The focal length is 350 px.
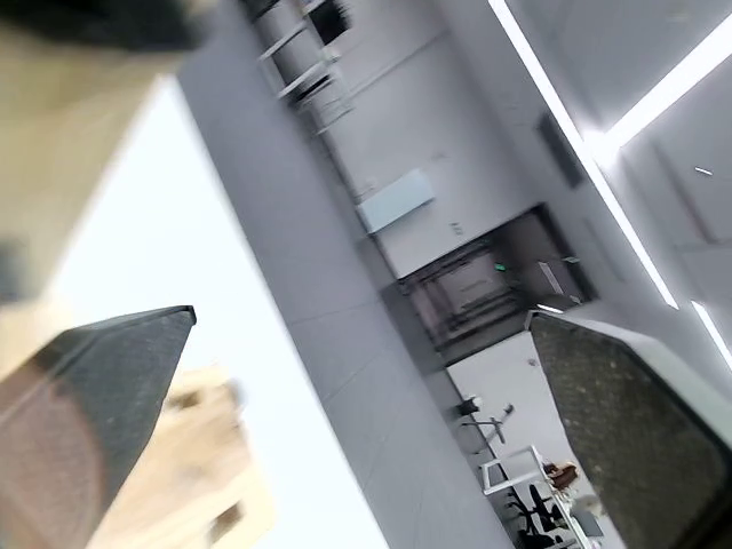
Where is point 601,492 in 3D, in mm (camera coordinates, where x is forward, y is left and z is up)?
(69, -47, -40)

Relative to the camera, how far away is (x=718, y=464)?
4.6cm

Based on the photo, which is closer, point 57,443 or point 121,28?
point 57,443

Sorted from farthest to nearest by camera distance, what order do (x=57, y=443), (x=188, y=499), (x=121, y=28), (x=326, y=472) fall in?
1. (x=326, y=472)
2. (x=188, y=499)
3. (x=121, y=28)
4. (x=57, y=443)

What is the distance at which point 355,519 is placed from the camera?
349mm

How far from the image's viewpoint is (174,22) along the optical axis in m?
0.08

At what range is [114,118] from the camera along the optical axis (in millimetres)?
95

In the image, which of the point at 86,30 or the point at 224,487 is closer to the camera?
the point at 86,30

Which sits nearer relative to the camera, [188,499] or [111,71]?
[111,71]

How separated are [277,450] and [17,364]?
193mm

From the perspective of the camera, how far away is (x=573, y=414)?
0.08m

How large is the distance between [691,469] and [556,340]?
1.39 inches

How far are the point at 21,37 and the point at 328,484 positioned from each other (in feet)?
1.20

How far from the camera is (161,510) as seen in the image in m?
0.19

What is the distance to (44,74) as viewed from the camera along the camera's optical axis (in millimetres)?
77

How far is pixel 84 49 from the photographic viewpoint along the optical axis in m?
0.08

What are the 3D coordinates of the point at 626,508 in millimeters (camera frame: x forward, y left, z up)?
(63, -48, -39)

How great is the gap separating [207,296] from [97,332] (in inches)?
10.85

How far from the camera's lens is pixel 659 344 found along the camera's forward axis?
0.06m

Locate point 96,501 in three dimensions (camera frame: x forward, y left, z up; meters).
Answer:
(0.062, 0.048, -0.038)

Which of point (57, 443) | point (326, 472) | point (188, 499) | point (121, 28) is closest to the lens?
point (57, 443)
